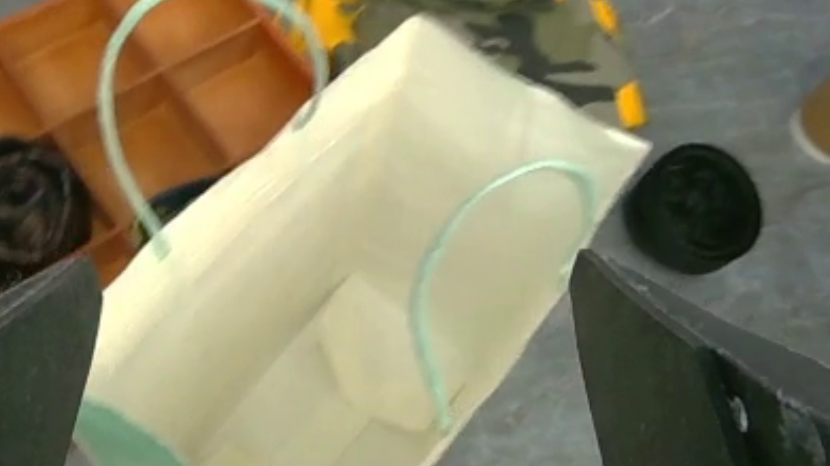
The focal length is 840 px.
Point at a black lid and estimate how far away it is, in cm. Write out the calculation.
Pixel: (692, 211)
Edges: (651, 257), (741, 166)
Span in pixels = √((741 − 651)² + (257 − 166)²) = 128 px
True span ≈ 9.6 cm
Distance = focal length × true span ÷ span in pixels = 840 × 9.6 ÷ 128 = 63.0 cm
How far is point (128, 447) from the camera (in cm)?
26.8
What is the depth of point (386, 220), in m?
0.50
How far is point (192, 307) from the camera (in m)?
0.35
